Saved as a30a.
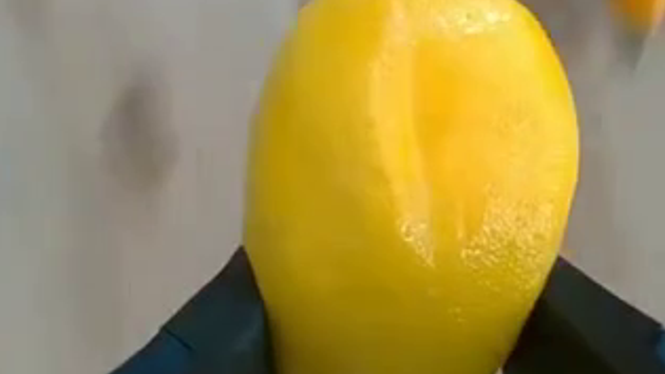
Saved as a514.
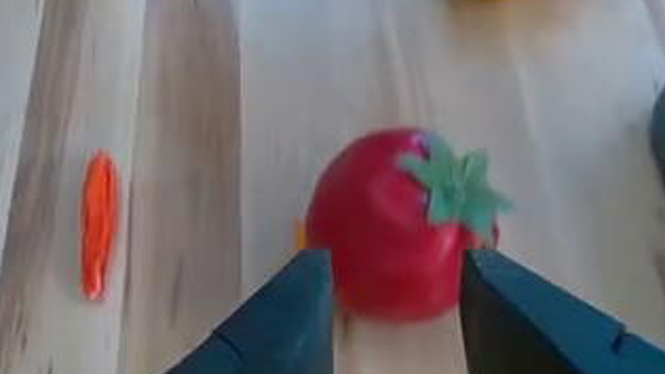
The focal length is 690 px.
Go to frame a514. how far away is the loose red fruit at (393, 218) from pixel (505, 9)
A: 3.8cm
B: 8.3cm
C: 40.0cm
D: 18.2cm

D

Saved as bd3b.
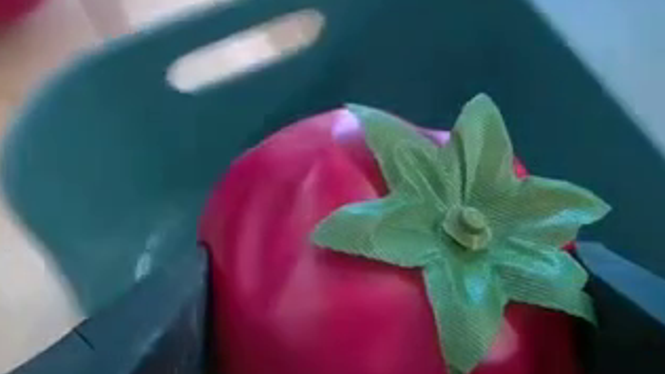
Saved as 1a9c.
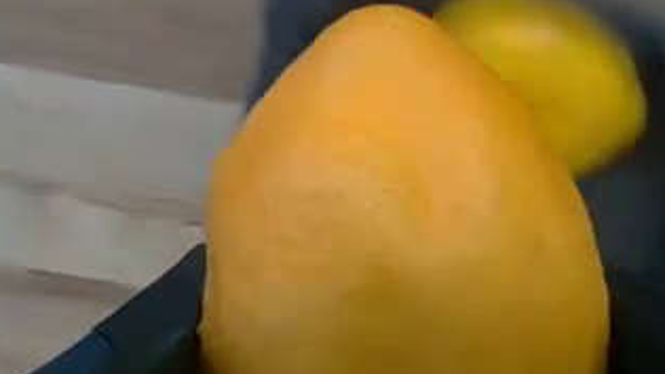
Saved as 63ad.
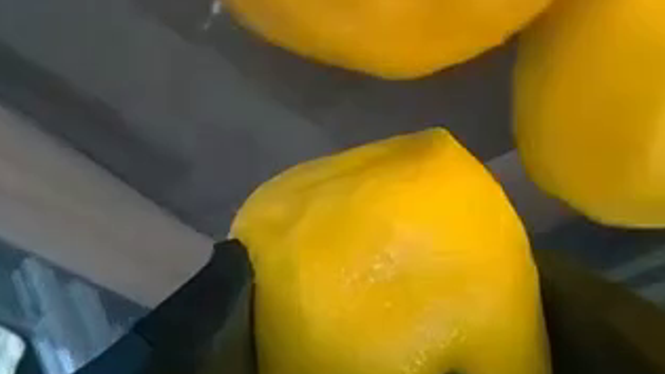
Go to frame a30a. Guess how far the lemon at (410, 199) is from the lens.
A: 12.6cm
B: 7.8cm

B

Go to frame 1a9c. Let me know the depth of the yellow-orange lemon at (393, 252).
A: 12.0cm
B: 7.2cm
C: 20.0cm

B

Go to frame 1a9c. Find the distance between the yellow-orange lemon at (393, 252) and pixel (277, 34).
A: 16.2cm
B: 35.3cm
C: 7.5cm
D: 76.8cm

A

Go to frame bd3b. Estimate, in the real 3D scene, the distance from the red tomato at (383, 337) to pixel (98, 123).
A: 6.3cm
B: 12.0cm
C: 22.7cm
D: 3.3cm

B

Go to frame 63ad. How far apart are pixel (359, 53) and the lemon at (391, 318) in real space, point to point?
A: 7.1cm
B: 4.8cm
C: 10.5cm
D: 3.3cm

D

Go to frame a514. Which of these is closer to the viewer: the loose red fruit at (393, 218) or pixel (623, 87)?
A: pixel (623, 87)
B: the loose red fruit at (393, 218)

B

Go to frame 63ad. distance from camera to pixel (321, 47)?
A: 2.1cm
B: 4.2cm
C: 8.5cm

C

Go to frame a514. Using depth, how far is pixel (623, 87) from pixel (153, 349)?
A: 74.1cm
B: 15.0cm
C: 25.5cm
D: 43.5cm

C

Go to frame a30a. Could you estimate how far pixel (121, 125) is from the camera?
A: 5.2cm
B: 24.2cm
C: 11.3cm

B

